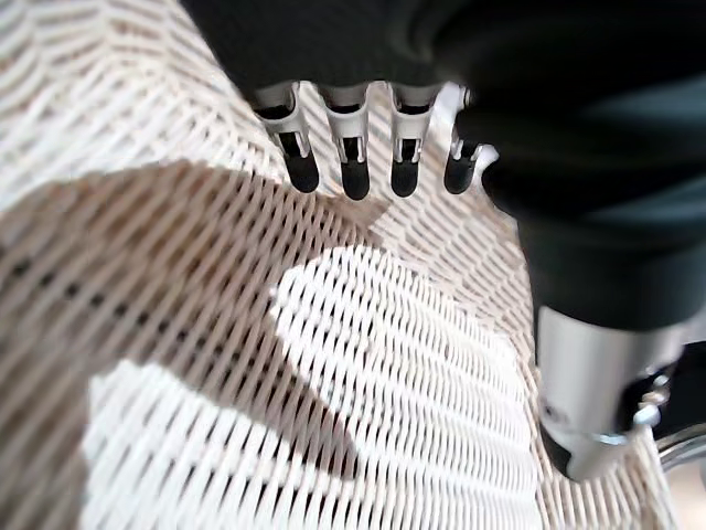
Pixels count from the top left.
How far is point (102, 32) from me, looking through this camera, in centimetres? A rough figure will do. 11
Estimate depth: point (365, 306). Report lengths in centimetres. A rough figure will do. 16
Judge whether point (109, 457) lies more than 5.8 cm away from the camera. yes
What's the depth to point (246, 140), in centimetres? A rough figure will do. 15
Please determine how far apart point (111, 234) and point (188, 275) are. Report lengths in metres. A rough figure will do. 0.02
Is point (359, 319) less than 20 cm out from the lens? yes
